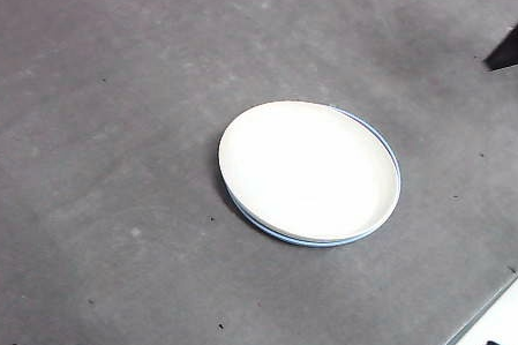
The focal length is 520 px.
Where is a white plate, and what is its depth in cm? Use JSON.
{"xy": [307, 170], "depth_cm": 59.3}
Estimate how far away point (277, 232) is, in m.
0.544
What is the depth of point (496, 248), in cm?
58.3
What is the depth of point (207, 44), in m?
0.700
